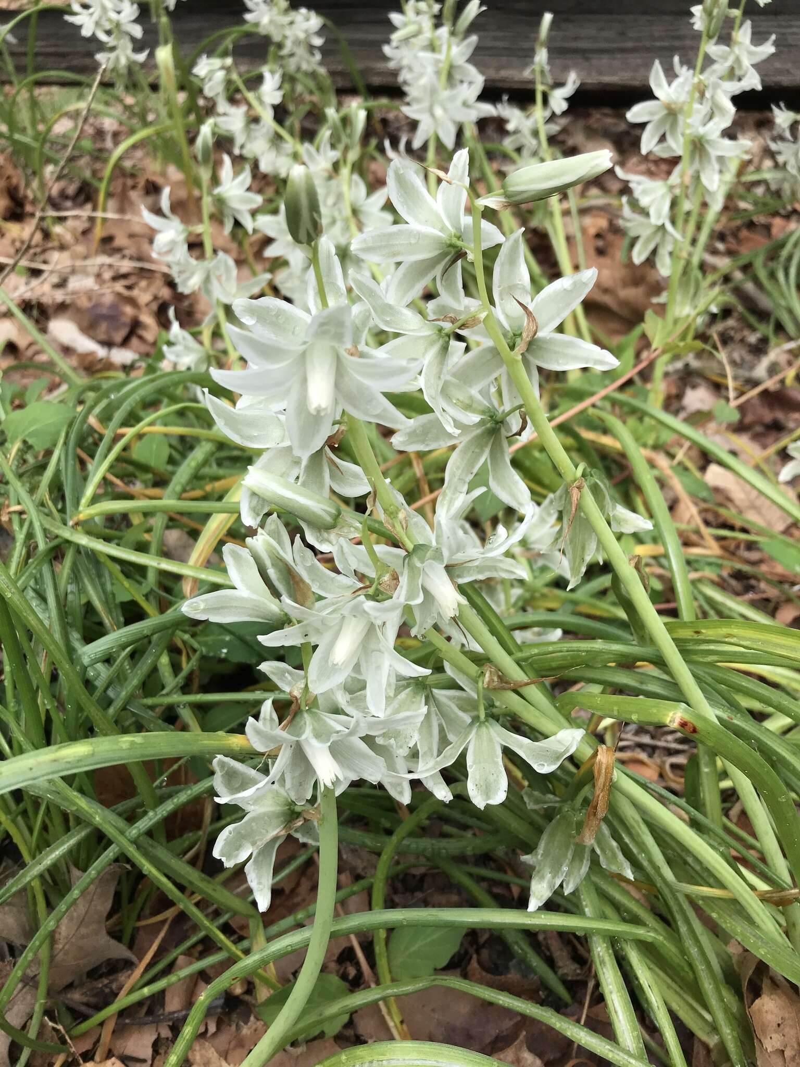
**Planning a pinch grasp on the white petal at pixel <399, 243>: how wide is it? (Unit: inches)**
Just about 0.3 in.

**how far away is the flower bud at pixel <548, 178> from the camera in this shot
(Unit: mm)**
220 mm.

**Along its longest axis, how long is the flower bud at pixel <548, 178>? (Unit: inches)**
It measures roughly 1.3 in.

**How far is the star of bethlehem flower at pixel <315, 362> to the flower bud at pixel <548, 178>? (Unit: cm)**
Around 7.5 cm.

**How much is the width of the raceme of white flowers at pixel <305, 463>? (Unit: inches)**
3.8 in wide.

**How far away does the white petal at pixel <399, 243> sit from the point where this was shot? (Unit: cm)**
I'd say 22.2 cm.

